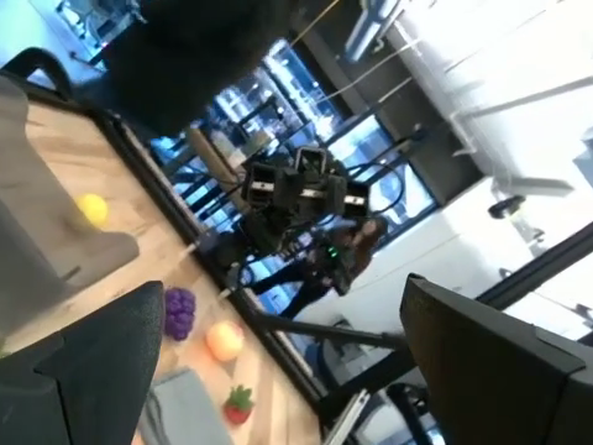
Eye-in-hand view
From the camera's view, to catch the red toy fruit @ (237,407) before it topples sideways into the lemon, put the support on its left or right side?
Left
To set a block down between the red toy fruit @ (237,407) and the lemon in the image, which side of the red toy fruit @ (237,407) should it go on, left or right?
Left
